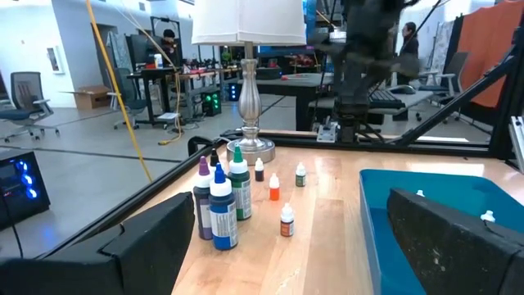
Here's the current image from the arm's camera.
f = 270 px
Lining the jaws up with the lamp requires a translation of 6.6 centimetres left and 10.7 centimetres up.
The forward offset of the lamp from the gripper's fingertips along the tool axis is 42.2 centimetres.
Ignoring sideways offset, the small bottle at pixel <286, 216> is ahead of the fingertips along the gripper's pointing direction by 23.1 centimetres.
